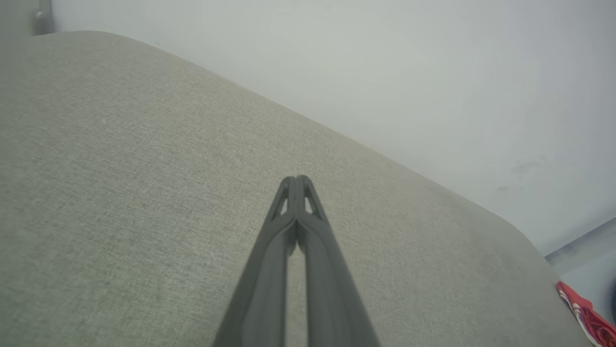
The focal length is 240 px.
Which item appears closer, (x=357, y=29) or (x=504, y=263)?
(x=504, y=263)

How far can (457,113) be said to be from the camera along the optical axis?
2.121 feet

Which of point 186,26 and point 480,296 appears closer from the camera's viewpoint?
point 480,296

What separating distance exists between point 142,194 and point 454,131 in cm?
75.3

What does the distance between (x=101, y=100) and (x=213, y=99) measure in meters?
0.136

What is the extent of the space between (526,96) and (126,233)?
870mm

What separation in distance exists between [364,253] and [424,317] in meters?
0.084

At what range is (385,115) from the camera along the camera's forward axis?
66.2cm

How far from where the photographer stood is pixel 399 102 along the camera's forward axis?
2.101 feet

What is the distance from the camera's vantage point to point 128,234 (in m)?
0.165

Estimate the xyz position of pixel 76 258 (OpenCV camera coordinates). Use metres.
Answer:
(-0.146, 0.059, 0.142)

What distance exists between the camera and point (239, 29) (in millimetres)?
565

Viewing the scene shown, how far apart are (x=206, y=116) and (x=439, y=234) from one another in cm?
37.1

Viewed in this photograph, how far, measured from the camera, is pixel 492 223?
1.654 feet

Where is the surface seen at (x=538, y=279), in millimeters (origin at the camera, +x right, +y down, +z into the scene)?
(427, 212, 412)

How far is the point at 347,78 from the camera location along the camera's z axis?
2.010ft

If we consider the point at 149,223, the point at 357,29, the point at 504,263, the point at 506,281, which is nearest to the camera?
the point at 149,223

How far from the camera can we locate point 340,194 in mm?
310

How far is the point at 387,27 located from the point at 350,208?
466mm

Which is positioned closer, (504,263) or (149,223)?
(149,223)

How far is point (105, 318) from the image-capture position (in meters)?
0.132

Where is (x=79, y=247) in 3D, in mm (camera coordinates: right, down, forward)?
(-148, 54, 146)

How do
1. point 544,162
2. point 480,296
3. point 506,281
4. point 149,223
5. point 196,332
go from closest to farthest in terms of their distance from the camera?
point 196,332 < point 149,223 < point 480,296 < point 506,281 < point 544,162
